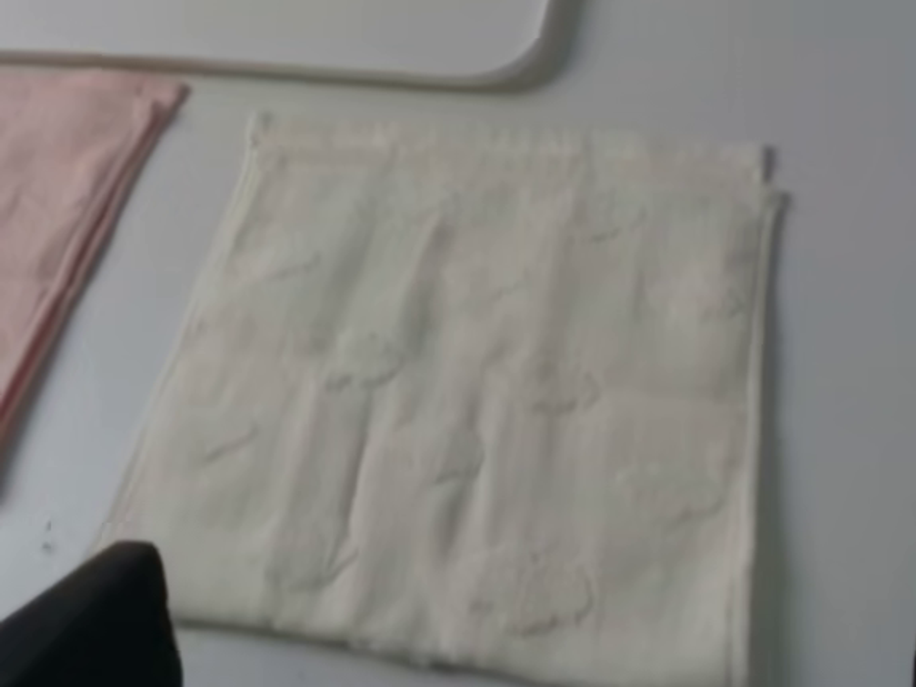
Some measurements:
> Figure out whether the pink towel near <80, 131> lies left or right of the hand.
Left.
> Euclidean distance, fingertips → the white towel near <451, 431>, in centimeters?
25 cm.
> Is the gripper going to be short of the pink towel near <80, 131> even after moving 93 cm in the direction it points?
No.
